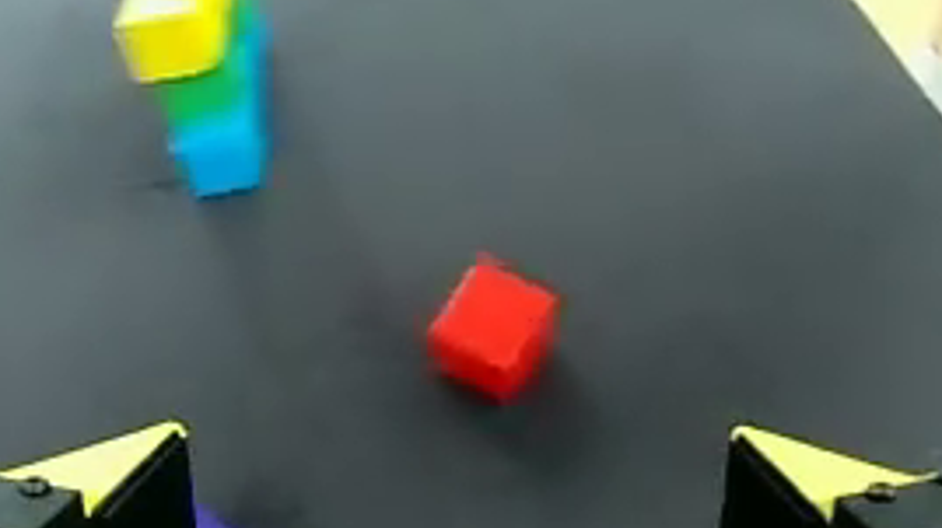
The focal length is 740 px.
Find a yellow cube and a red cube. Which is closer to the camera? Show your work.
Yellow cube: at (176, 33), depth ≈ 26.6 cm
Red cube: at (495, 326), depth ≈ 23.7 cm
Compare the depths: 23.7 < 26.6
Answer: red cube
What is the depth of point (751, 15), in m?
0.371
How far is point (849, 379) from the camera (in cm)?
23.7
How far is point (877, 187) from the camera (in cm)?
29.2
